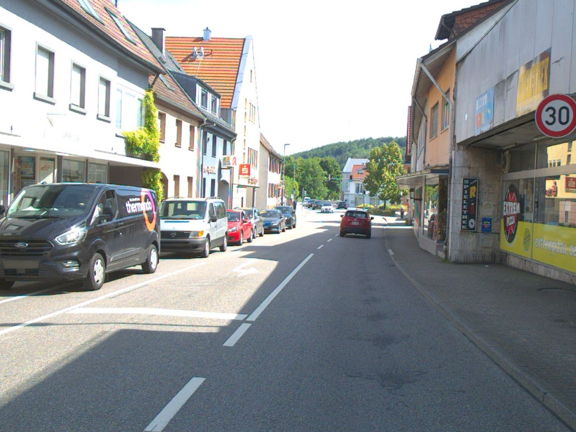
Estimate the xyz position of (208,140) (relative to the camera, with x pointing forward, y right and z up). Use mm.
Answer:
(38488, -4722, 4289)

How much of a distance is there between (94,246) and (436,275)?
8.44 meters

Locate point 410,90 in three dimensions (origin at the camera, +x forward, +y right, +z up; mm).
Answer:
(26801, 5172, 5036)

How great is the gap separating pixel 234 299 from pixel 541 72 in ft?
24.2

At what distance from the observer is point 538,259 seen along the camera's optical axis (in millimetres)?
16669

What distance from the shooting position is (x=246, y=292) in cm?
1191

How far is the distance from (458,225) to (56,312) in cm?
1394

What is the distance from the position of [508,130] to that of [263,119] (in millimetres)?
40227

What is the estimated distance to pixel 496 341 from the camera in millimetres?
7659

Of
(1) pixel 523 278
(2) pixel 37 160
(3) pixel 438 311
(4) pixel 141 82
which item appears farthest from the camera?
(4) pixel 141 82

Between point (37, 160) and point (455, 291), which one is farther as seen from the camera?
point (37, 160)

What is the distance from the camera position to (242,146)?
49507 millimetres

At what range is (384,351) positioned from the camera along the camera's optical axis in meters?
7.41

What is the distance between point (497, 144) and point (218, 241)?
9162 mm

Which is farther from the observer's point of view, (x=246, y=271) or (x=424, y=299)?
(x=246, y=271)

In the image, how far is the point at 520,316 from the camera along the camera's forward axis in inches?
371

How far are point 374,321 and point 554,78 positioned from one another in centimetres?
521

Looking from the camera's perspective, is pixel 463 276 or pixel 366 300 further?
pixel 463 276

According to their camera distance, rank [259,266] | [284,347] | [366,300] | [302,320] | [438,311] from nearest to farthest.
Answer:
[284,347]
[302,320]
[438,311]
[366,300]
[259,266]

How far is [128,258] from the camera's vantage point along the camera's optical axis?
13.2 metres

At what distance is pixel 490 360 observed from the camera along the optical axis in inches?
276

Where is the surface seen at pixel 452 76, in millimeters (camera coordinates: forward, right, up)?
(23425, 6068, 4910)

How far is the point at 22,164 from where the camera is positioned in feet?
65.9
